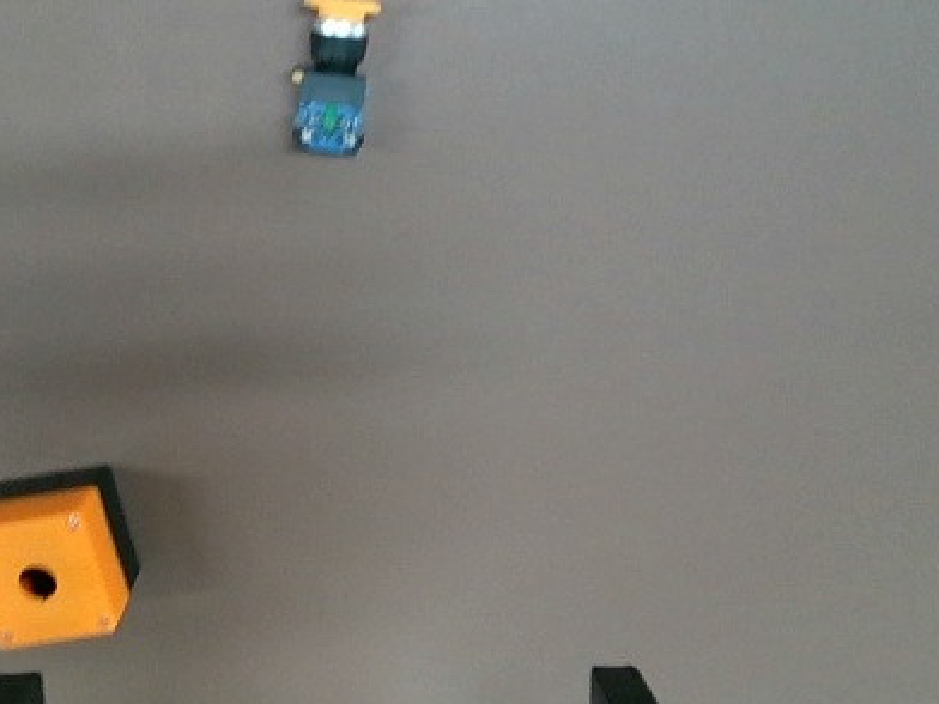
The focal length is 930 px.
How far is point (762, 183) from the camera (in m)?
0.51
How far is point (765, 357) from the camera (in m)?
0.54
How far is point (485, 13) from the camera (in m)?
0.48
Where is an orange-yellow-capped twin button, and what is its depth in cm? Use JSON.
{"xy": [51, 561], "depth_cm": 51.4}
